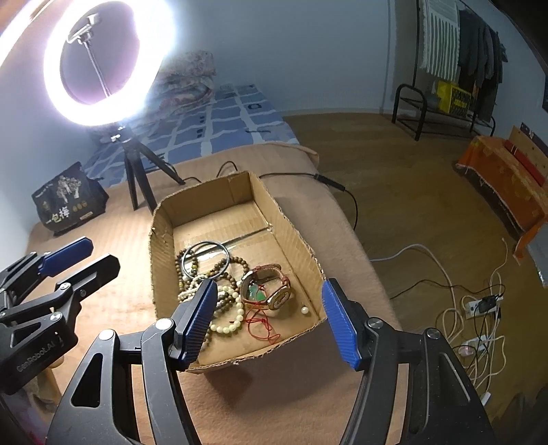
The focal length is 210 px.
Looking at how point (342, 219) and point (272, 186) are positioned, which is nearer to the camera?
point (342, 219)

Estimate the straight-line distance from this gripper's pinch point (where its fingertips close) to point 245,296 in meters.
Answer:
0.12

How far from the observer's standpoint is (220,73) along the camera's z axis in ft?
3.75

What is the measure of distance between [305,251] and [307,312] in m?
0.07

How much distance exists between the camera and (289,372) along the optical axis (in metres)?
0.19

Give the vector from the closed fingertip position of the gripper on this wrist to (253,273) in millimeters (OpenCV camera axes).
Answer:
(-21, 20, 126)

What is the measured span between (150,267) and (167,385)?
0.21 m

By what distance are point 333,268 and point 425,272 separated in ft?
1.75

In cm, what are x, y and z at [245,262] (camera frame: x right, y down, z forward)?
(-3.2, 4.7, 28.2)

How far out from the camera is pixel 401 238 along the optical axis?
2.208 feet

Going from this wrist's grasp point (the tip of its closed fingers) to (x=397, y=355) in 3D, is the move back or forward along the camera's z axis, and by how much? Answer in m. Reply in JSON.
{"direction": "back", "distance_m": 0.076}

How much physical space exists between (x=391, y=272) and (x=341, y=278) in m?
0.44

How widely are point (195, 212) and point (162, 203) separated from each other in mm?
60

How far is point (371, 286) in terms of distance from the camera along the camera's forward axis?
0.26m

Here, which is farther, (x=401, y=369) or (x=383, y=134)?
(x=383, y=134)

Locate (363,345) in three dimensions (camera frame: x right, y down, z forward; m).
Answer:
(0.036, 0.045, 0.066)

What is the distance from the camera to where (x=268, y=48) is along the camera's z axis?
3.485 ft

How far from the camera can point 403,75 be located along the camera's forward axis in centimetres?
122.2

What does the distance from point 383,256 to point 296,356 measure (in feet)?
1.83

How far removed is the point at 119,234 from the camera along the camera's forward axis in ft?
1.17

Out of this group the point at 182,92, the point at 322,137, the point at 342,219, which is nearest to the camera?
the point at 342,219

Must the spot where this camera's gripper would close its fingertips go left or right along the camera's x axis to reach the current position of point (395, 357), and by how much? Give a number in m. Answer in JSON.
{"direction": "right", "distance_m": 0.043}

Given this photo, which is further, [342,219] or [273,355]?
[342,219]

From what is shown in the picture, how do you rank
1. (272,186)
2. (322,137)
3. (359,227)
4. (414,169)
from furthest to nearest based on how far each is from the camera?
(322,137) > (414,169) > (359,227) > (272,186)

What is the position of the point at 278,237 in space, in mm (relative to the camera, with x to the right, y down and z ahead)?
(13, 14, 298)

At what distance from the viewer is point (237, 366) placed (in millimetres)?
200

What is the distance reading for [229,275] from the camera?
0.886 ft
